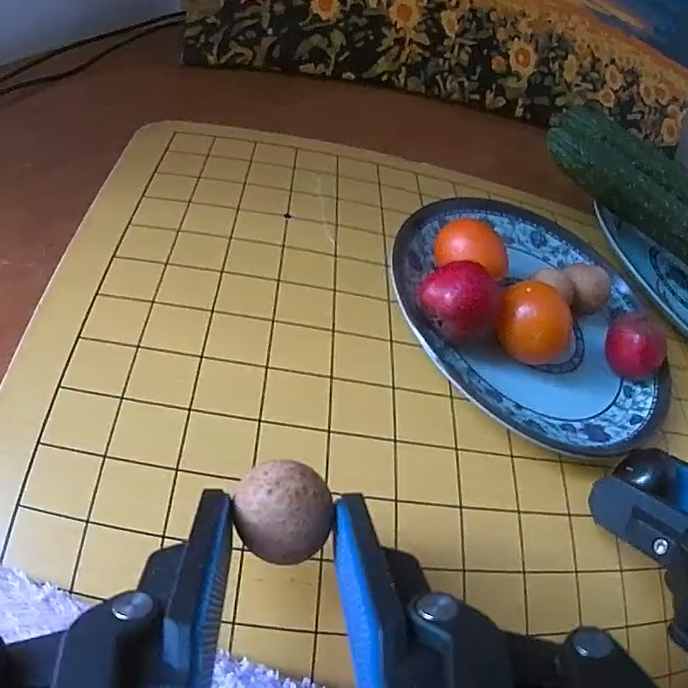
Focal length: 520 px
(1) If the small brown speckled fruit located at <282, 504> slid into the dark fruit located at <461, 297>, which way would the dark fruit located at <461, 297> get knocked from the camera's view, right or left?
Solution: right
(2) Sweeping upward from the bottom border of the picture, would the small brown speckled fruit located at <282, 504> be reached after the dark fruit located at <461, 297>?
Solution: no
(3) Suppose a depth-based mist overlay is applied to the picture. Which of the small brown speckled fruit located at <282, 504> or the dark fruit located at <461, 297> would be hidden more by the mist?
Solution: the dark fruit
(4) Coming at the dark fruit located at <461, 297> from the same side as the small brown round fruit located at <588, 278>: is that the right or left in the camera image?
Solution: right
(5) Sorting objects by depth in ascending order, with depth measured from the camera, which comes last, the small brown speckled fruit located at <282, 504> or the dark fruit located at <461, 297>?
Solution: the dark fruit
